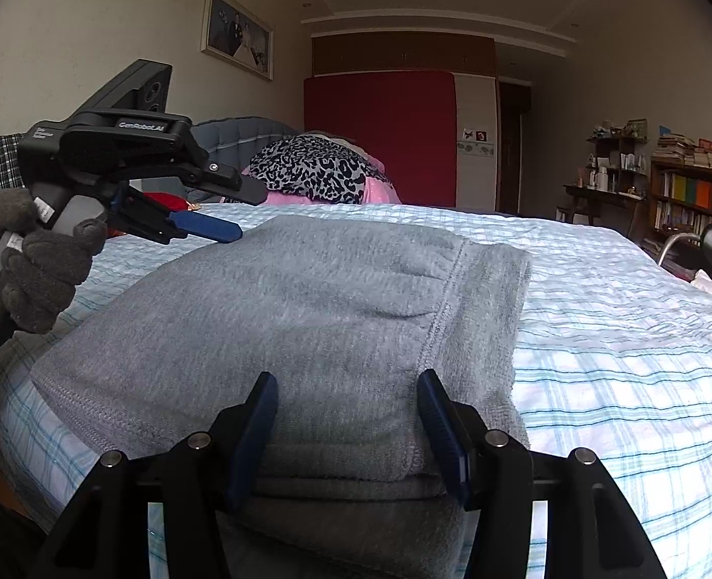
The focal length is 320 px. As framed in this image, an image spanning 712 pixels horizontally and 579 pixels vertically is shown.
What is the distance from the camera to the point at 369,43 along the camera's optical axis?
10.408 ft

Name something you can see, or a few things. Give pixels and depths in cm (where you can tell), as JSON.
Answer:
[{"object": "red panel", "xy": [379, 135], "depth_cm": 336.2}, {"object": "pants", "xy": [297, 324], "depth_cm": 14.1}, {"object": "bed", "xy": [630, 376]}]

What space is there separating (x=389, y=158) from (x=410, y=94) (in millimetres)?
856

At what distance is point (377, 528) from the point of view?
7.4cm

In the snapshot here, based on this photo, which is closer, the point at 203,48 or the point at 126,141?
the point at 126,141

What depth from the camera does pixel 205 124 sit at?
135.8 centimetres

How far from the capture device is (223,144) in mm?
1549

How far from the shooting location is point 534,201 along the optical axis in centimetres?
424.6

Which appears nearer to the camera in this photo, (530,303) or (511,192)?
(530,303)

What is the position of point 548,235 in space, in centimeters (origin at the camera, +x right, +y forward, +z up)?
(43.5, 60.8, 12.5)

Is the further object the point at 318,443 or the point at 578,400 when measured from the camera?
the point at 578,400

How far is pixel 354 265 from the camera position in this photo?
17.8 centimetres

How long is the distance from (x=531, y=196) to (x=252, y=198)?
5359mm

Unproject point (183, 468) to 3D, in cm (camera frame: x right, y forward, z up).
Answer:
(-4.1, 5.8, -4.2)

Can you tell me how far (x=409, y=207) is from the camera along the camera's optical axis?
2.508 feet

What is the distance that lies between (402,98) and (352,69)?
32.78 inches

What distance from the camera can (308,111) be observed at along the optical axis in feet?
11.259

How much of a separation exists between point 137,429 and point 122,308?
8.8 centimetres
